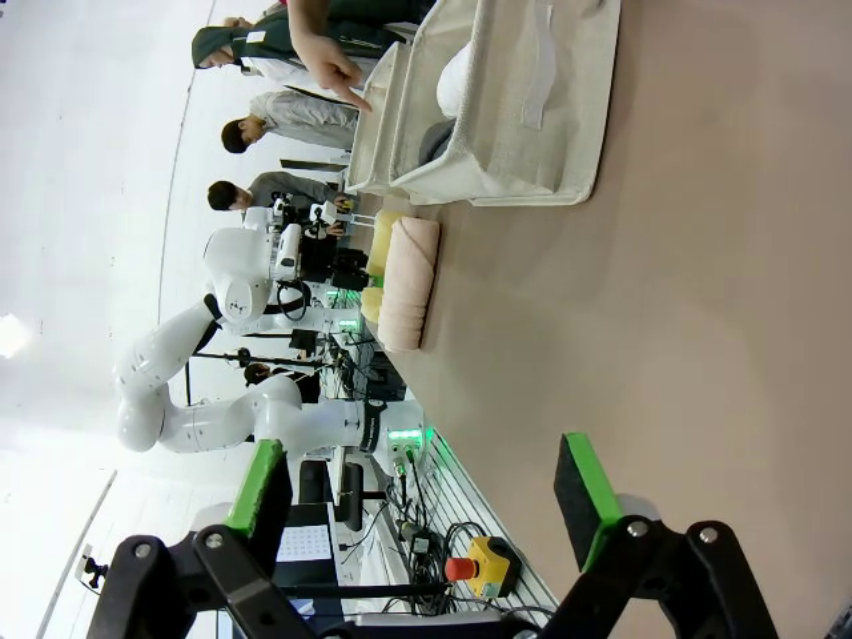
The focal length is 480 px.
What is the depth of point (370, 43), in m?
1.933
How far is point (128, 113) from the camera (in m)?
3.959
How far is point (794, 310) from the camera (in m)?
0.198
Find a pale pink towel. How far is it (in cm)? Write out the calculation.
Location: (409, 272)
Endpoints: (398, 350), (417, 219)
Apparent size = sqrt((417 - 398)^2 + (350 - 219)^2) = 132 px
Physical size ≈ 21.1 cm
Depth = focal length * physical size / apparent size = 480 * 21.1 / 132 = 76.7 cm
